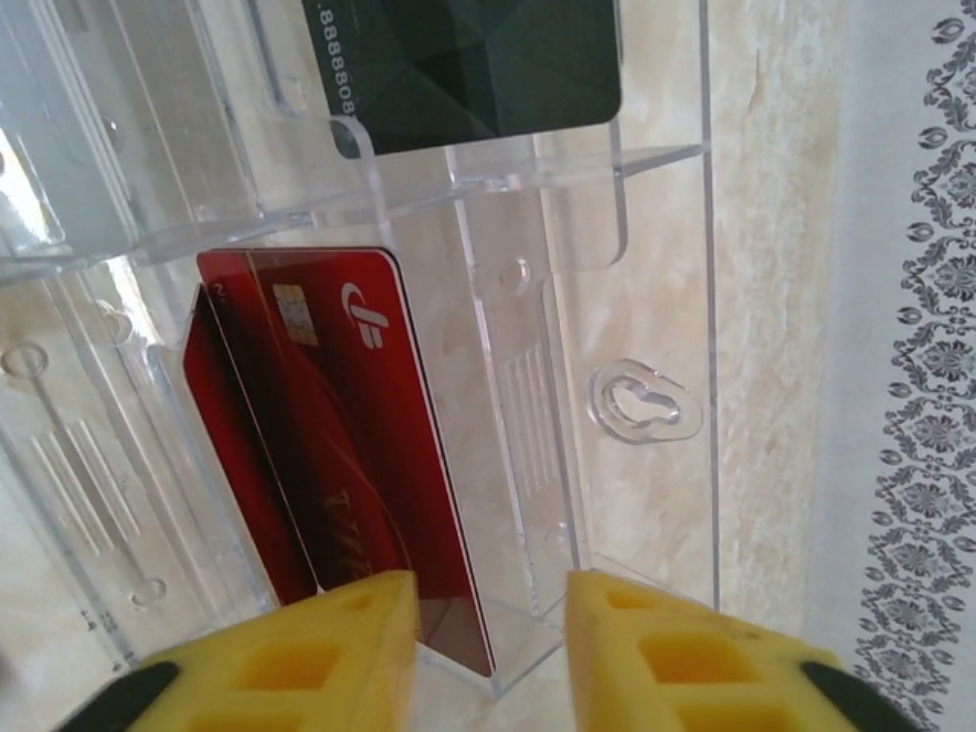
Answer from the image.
How much more forward travel do the fingers need to be level with the black VIP card at [432, 72]? Answer: ~2.8 centimetres
Teleop check — nudging the hand 4 centimetres forward, would it still be short of the red VIP card at [327, 308]? Write 1 for yes and 0 for no. Answer: 0
Relative to the gripper, how far over to the left or right is the black VIP card at [432, 72]? Answer: 0.9 centimetres left
In the wrist camera's image, what's the vertical gap between the black VIP card at [432, 72] and the gripper's pointing direction? Answer: 7.4 centimetres up
Give me the side offset to the red VIP card at [327, 308], measured from the fingertips. Answer: 2.6 centimetres left
